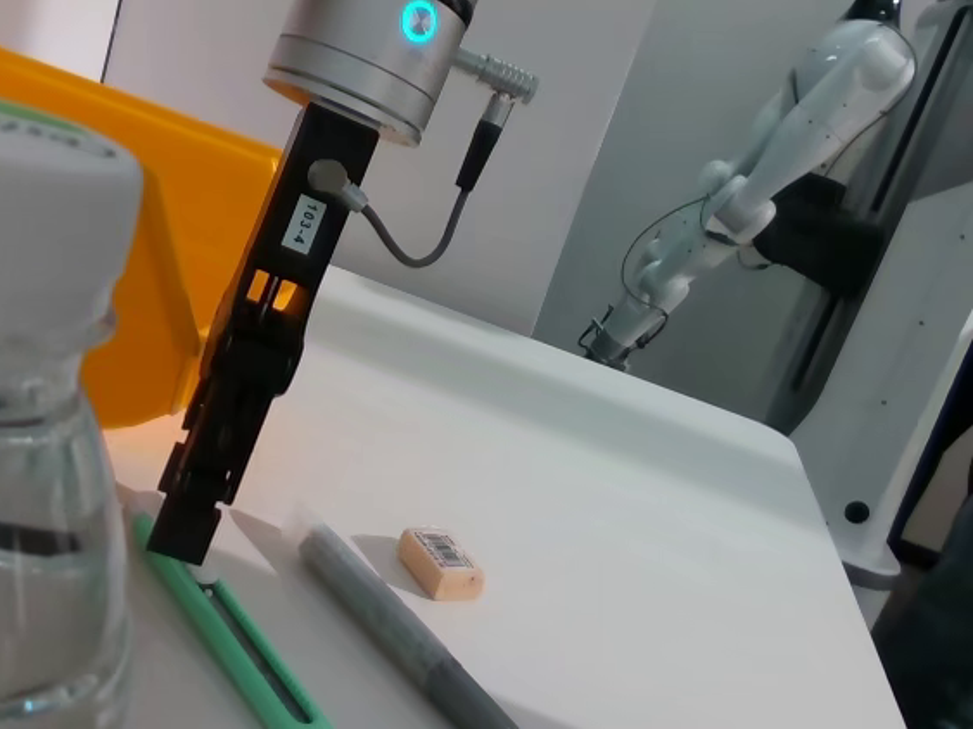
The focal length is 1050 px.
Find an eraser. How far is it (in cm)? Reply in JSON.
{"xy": [429, 551], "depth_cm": 40.9}
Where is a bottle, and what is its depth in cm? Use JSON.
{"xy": [2, 209], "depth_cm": 9.7}
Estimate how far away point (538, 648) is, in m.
0.39
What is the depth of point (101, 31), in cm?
83.7
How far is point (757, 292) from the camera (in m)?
2.21
